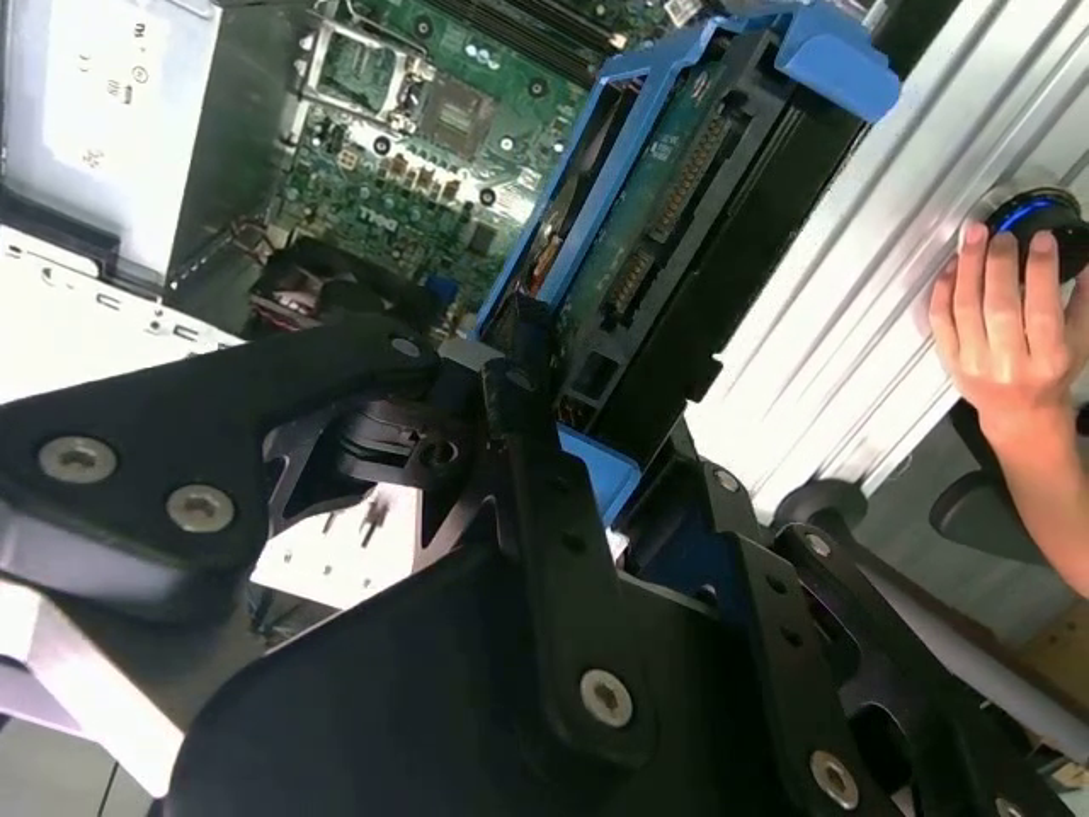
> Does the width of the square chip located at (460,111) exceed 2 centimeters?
Yes.
